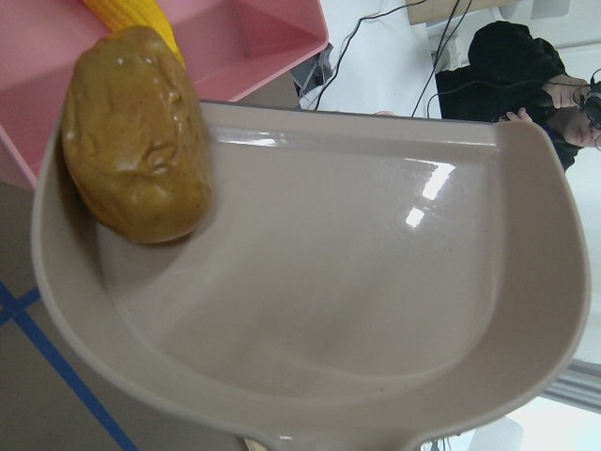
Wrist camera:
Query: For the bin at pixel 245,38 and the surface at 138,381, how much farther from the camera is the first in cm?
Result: 32.9 centimetres
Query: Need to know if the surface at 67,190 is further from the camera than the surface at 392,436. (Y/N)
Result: Y
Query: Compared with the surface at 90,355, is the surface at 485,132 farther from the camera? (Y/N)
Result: Y
